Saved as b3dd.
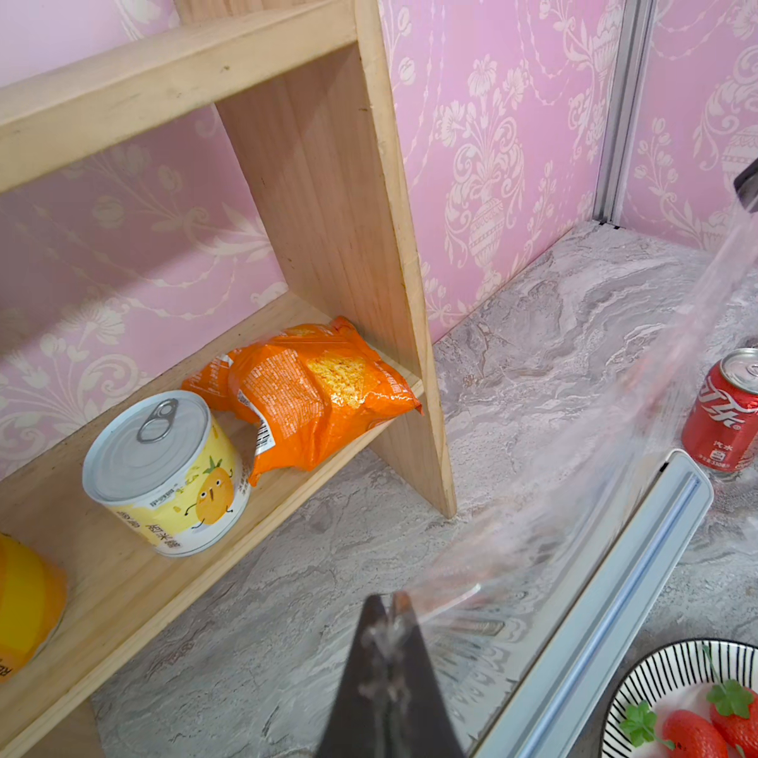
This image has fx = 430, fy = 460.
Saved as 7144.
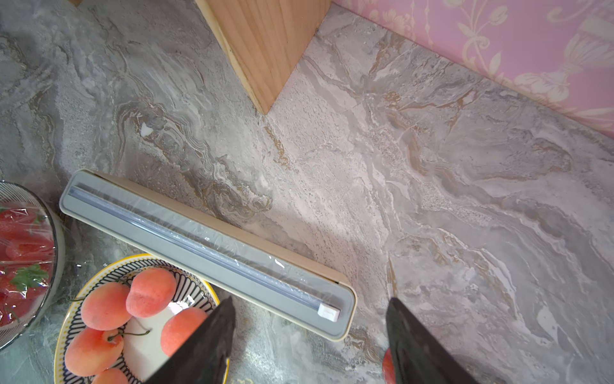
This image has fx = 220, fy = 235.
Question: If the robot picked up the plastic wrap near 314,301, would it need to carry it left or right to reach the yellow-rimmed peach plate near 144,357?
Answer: Left.

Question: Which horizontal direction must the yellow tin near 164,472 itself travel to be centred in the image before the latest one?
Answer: Right.

